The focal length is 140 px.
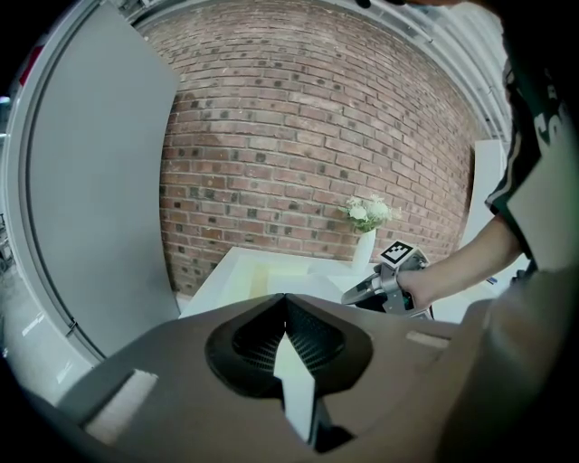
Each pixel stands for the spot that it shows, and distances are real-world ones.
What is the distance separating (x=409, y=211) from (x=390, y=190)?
0.206 metres

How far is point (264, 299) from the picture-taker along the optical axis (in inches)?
3.79

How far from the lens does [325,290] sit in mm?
418

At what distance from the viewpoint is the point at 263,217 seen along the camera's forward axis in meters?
0.589

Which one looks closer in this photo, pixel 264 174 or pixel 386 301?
pixel 386 301

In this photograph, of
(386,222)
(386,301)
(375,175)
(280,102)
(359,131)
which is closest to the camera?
(386,301)

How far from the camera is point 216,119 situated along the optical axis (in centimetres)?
45.2

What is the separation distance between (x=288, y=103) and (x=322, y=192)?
416 mm

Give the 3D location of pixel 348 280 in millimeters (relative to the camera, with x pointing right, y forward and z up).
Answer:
(241, 488, -201)

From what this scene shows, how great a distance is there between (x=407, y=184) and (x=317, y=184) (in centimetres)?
53.2

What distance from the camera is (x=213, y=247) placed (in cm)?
61.3

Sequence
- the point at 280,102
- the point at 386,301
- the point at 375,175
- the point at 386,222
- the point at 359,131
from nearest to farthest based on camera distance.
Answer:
1. the point at 386,301
2. the point at 280,102
3. the point at 359,131
4. the point at 375,175
5. the point at 386,222

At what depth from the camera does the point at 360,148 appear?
1.723 feet

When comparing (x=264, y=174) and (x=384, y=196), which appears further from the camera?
(x=384, y=196)

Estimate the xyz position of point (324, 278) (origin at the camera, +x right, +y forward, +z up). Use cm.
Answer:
(13.8, 48.1, -18.5)

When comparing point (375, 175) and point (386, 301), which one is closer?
point (386, 301)

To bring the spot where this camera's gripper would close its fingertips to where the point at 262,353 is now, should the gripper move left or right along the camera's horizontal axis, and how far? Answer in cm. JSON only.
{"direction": "left", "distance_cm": 2.5}

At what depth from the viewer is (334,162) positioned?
0.540 meters

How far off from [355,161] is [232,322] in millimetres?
686

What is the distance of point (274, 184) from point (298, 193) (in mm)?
106

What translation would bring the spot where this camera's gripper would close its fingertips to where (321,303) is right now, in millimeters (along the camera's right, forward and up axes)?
(17, -21, 0)

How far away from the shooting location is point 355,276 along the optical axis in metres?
0.528

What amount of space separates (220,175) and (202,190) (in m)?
0.107

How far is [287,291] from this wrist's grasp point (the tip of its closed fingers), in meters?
0.308

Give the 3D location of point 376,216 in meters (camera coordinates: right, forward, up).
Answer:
(0.347, 0.471, 0.050)

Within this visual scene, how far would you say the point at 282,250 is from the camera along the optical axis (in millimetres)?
638

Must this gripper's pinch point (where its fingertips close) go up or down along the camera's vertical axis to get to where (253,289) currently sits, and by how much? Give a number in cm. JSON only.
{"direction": "down", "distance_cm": 11.0}
